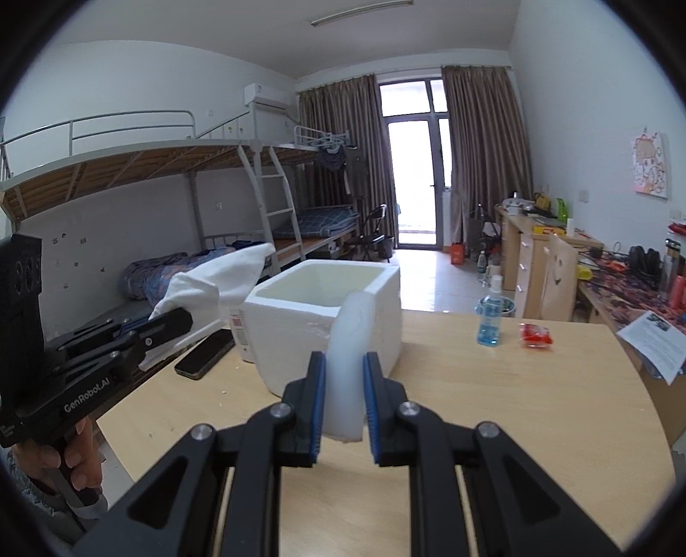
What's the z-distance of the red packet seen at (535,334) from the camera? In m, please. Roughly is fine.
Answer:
0.38 metres
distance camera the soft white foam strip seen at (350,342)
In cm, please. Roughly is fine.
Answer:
13 centimetres
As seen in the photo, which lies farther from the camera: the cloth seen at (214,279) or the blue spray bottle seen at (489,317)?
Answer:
The blue spray bottle
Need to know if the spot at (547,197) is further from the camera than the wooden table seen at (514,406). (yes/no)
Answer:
Yes
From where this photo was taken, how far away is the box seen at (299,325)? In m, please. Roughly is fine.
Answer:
0.28 metres
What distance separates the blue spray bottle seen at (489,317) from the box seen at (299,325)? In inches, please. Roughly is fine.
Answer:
13 inches
